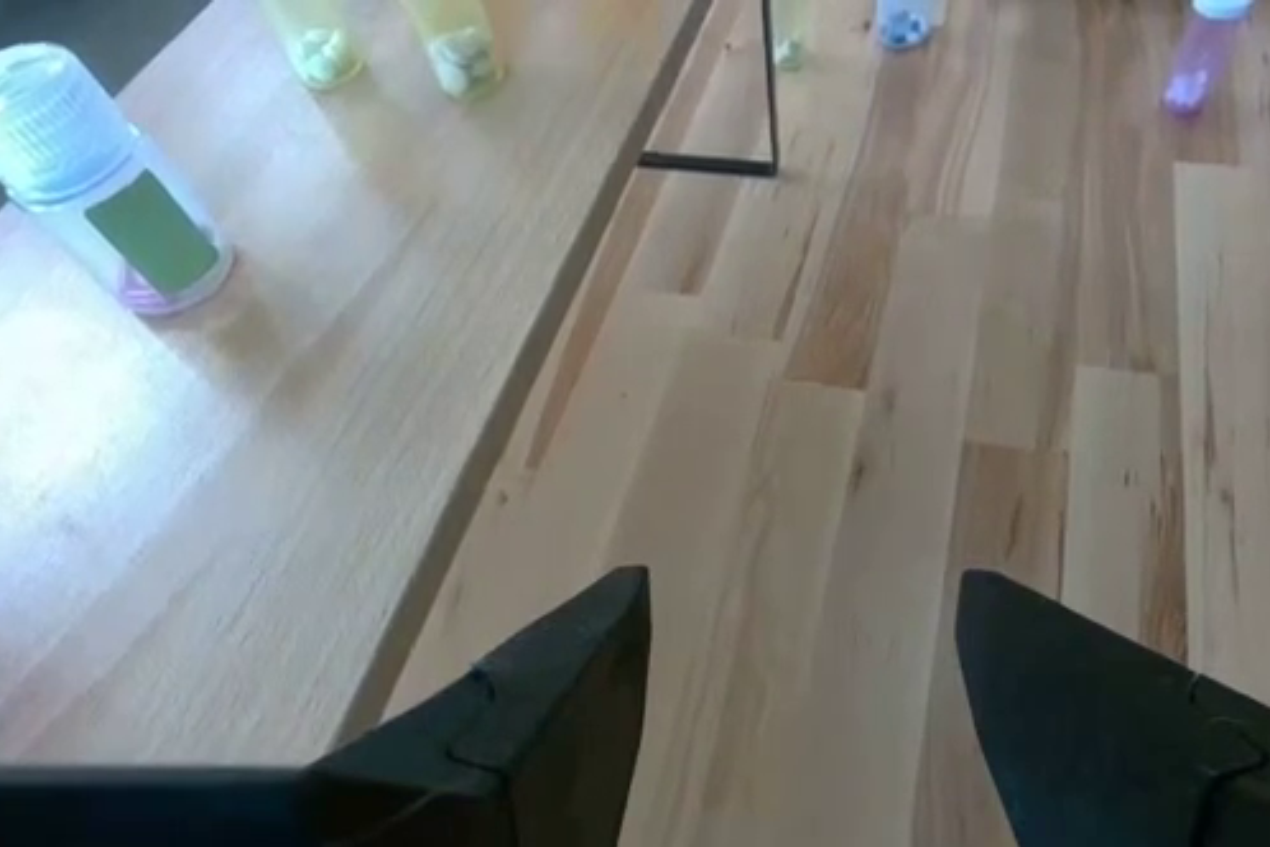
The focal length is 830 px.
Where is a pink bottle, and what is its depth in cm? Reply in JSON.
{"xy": [82, 179], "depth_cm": 19.2}
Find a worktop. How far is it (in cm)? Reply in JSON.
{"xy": [1123, 460], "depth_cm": 33.8}
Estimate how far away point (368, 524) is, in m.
0.186
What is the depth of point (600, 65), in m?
0.269
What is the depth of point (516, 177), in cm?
24.4
